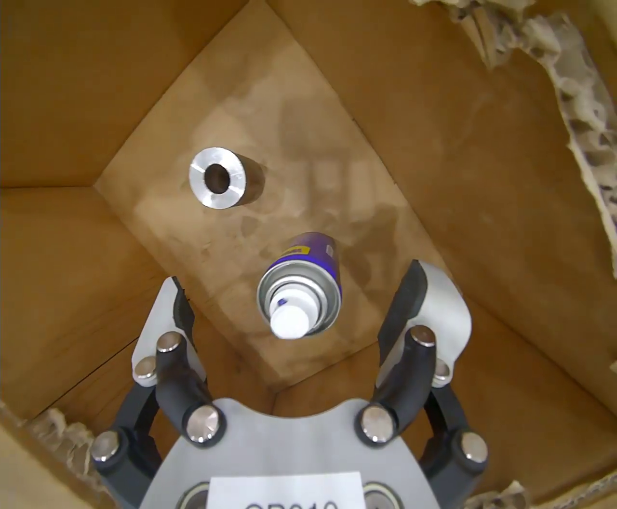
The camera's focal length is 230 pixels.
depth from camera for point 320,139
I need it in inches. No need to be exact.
7 in

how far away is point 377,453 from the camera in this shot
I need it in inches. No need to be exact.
2 in

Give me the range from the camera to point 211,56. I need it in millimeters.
176 mm

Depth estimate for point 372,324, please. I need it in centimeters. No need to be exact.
22 cm

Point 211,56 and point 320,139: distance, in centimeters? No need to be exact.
11 cm

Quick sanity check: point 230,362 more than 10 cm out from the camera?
yes

